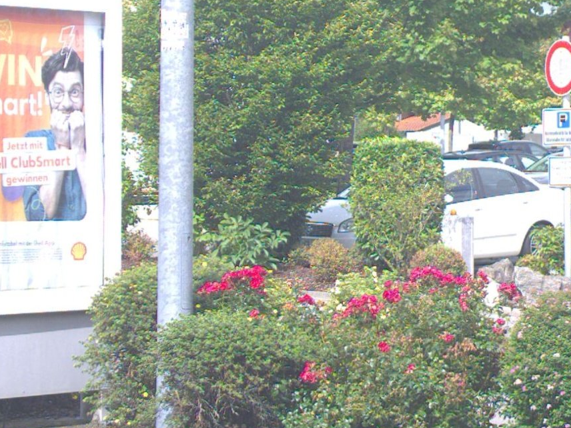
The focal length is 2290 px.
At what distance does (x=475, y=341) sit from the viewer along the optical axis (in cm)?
1091

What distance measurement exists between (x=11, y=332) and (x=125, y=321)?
0.98 metres

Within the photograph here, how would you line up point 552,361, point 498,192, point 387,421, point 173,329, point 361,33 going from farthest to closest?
point 498,192 → point 361,33 → point 173,329 → point 387,421 → point 552,361

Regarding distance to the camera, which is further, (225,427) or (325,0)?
(325,0)

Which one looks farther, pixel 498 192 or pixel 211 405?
pixel 498 192

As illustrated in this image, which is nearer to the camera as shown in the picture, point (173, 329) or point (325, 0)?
point (173, 329)

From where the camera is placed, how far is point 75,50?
1369cm

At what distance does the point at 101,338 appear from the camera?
45.6 feet

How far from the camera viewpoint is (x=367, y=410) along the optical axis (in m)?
11.4

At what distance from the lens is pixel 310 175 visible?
2678 cm

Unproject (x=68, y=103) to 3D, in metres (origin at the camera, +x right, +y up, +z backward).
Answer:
(-1.29, 0.66, -13.67)

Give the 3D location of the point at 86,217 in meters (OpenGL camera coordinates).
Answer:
(-1.20, -0.02, -13.79)

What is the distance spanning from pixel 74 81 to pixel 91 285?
4.01 feet

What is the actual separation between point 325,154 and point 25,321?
13.4 meters

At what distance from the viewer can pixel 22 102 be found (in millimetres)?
13420

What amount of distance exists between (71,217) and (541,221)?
17045 mm

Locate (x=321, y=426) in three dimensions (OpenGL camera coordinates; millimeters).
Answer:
(183, -1072, -11619)

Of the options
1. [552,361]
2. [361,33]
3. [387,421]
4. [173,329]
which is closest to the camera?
[552,361]

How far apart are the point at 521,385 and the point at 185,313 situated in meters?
2.22

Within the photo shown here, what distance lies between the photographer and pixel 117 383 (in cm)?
1367

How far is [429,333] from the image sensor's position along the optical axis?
1117 cm

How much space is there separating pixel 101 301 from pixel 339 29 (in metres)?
13.4

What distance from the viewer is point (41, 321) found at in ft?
44.6
